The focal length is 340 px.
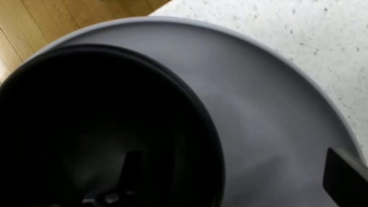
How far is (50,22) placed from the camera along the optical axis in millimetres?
1117

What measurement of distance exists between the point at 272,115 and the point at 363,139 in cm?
5.7

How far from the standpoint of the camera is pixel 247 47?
7.78 inches

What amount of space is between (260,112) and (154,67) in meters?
0.08

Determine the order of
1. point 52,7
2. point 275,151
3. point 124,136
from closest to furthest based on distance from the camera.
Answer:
1. point 124,136
2. point 275,151
3. point 52,7

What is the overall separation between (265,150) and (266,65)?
53 mm

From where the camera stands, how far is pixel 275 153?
21.2 cm

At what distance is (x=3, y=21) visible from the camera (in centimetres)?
113.4

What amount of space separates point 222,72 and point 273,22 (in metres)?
0.04

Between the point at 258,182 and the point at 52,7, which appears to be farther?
the point at 52,7

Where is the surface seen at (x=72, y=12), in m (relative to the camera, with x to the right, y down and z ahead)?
(-0.358, -0.291, 1.102)

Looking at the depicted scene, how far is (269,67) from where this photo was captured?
199 millimetres

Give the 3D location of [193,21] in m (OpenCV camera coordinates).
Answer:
(0.005, -0.045, 0.191)

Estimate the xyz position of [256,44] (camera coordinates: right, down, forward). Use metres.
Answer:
(0.039, -0.033, 0.193)

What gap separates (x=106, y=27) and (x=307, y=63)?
0.12 meters

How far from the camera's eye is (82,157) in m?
0.20

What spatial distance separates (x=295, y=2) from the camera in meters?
0.20

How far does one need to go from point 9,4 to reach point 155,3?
49.1 cm

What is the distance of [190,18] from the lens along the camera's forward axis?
20.6 centimetres

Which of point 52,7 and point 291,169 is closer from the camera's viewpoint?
point 291,169

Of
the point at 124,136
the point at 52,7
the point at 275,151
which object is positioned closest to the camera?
the point at 124,136

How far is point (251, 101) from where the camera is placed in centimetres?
20.7
